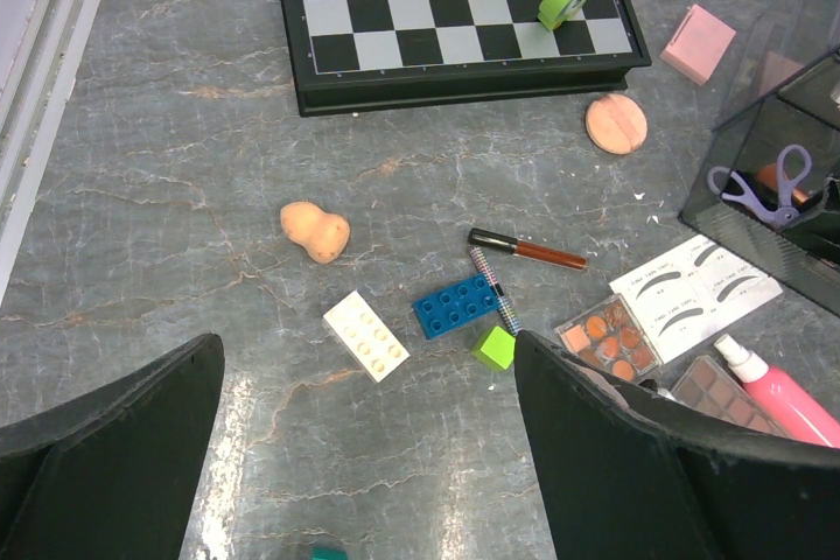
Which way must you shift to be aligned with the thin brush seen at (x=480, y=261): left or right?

right

